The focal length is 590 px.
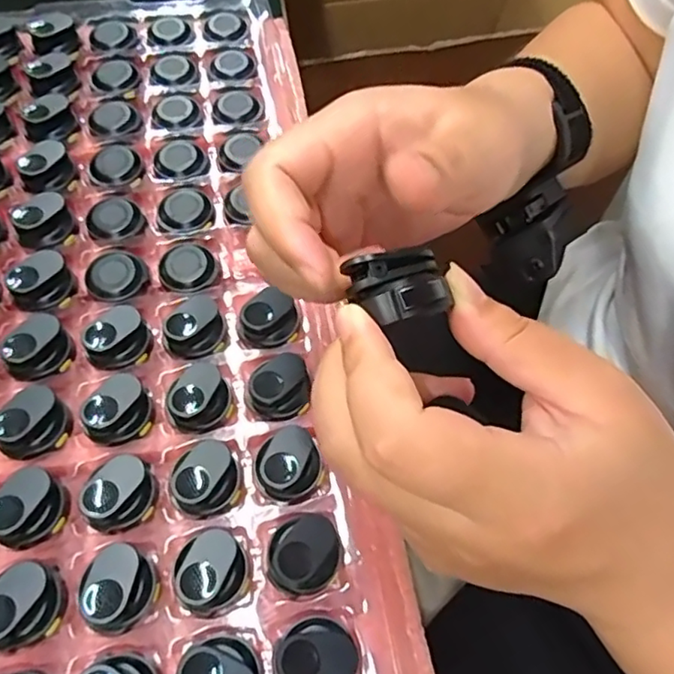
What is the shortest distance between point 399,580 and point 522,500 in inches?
4.90

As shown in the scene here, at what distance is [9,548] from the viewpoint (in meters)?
0.236

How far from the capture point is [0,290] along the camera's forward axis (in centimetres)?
29.7

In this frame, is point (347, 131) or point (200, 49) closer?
point (347, 131)

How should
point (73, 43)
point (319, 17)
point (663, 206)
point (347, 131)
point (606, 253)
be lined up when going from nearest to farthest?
point (347, 131) → point (663, 206) → point (73, 43) → point (606, 253) → point (319, 17)

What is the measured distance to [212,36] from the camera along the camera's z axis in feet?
1.283

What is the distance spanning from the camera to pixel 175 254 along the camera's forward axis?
0.307 meters

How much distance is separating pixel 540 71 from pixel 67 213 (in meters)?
0.245

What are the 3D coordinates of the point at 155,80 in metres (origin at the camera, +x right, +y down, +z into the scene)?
(-0.112, -0.159, 0.367)

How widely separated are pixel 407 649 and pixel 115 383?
16.6 cm

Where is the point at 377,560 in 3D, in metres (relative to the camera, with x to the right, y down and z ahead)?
(0.017, 0.094, 0.250)

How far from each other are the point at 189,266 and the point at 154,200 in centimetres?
5.2

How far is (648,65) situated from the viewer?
330mm

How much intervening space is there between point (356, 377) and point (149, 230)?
20.6 cm

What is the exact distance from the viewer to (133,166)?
33.4 cm

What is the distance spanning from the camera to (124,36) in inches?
15.15

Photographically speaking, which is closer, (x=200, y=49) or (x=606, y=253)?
(x=200, y=49)

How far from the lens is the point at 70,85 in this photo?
0.362 meters

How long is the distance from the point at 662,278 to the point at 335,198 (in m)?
0.157

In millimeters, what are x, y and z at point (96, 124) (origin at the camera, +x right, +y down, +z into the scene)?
(-143, -126, 352)

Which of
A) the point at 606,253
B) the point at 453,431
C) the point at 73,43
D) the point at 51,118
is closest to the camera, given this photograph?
the point at 453,431

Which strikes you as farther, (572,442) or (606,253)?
(606,253)

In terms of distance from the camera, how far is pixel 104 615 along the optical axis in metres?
0.217
